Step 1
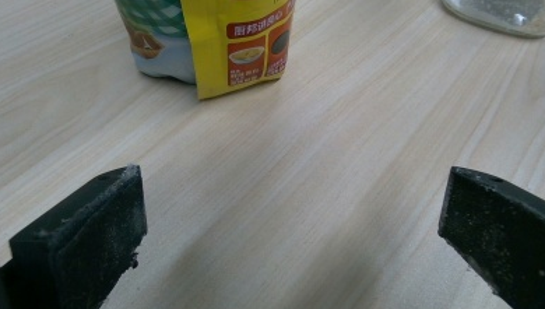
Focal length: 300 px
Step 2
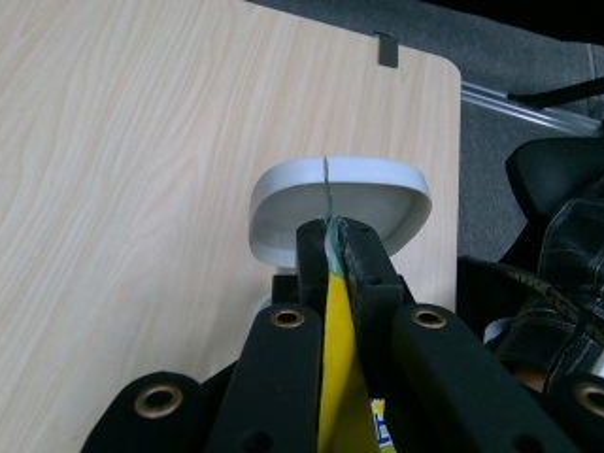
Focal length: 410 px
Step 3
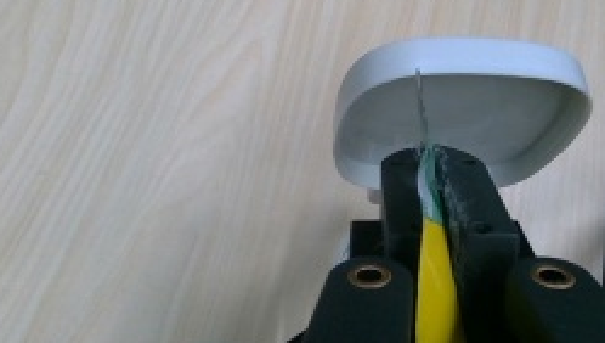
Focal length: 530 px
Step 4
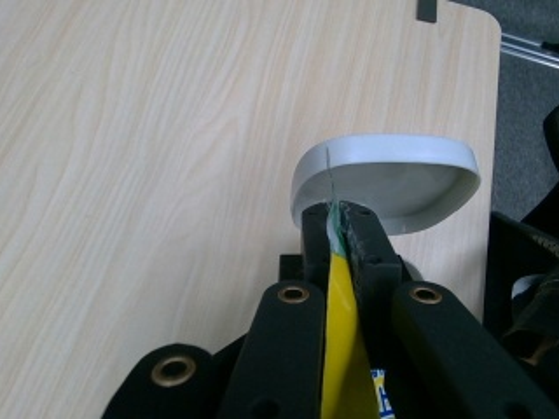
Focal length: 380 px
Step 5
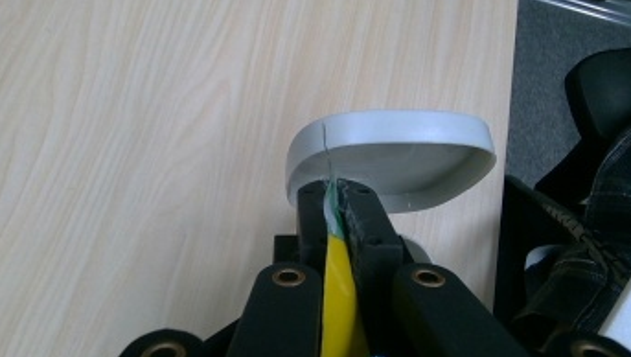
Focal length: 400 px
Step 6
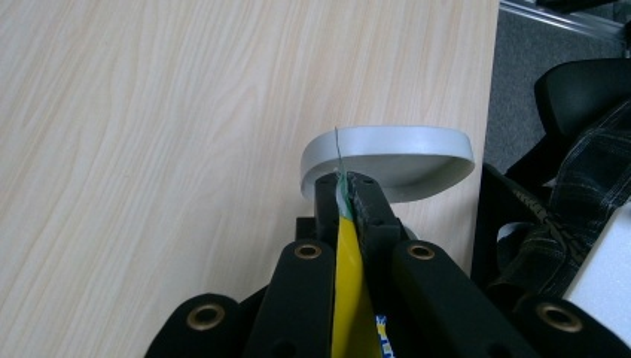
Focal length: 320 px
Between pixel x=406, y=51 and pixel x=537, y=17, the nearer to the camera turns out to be pixel x=406, y=51.
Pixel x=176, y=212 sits 0.281 m from the camera.
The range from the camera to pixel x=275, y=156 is 0.301 m.
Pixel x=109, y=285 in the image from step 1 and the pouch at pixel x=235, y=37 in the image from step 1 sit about 0.093 m from each other.
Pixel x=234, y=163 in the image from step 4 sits 0.324 m from the camera.
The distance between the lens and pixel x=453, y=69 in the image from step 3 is 0.127 m.
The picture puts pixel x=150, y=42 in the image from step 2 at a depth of 0.395 m.
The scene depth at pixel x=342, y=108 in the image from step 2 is 0.401 m.
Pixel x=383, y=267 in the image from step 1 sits 0.118 m from the camera.
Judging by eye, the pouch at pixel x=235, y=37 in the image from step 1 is 0.117 m from the camera.
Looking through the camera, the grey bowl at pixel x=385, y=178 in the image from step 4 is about 0.158 m away.
